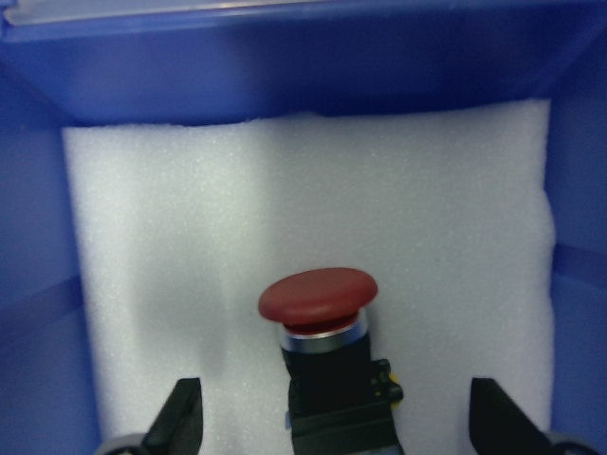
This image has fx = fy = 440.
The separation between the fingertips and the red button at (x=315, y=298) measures 4.5 cm.
